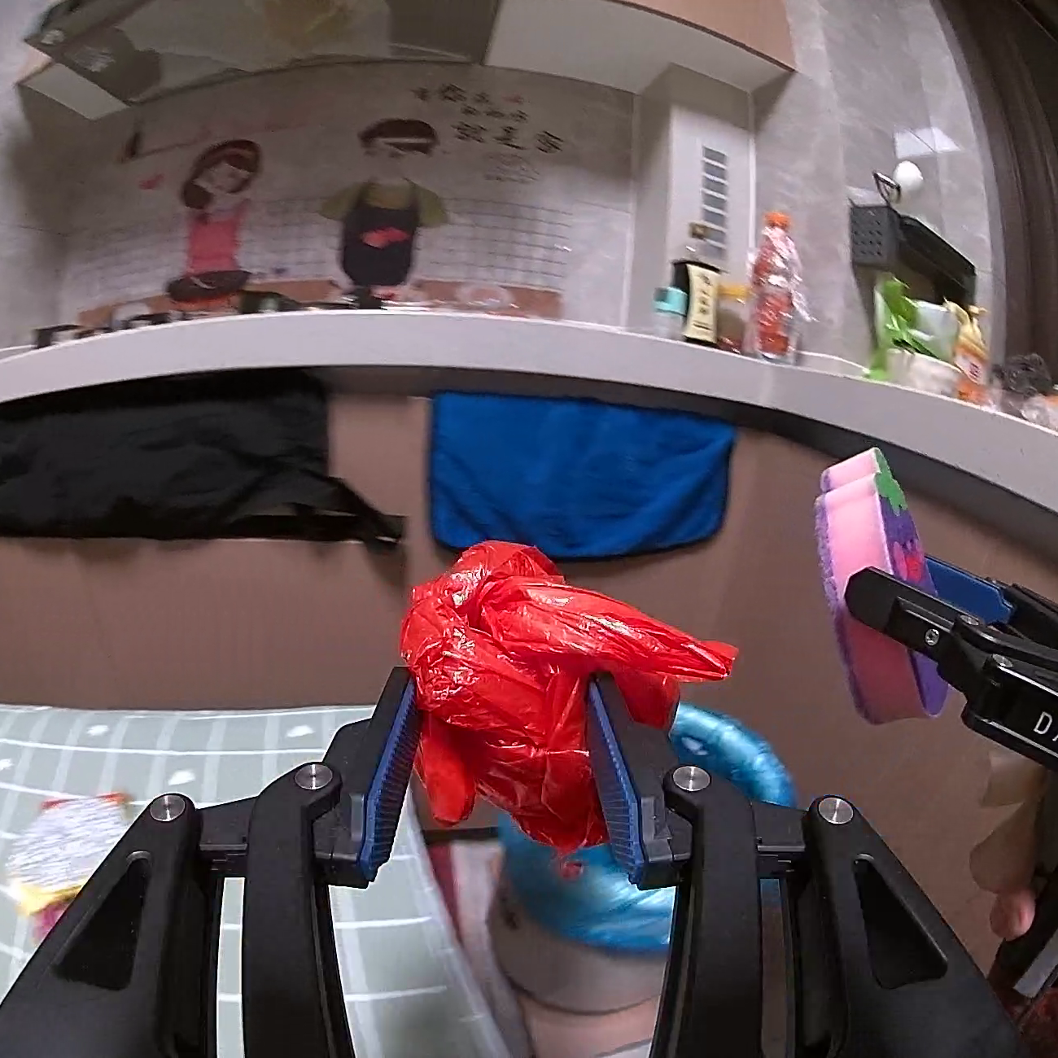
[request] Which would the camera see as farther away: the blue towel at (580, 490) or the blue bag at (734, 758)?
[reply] the blue towel
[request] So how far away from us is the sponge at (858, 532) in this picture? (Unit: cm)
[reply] approximately 14.3 centimeters
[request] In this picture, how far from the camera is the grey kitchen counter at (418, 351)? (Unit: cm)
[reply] approximately 43.8 centimeters
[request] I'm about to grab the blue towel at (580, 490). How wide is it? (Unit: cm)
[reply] approximately 17.5 centimeters
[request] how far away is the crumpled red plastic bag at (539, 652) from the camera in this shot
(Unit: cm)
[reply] approximately 11.1 centimeters
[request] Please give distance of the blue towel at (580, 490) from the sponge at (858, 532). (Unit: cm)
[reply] approximately 39.0 centimeters
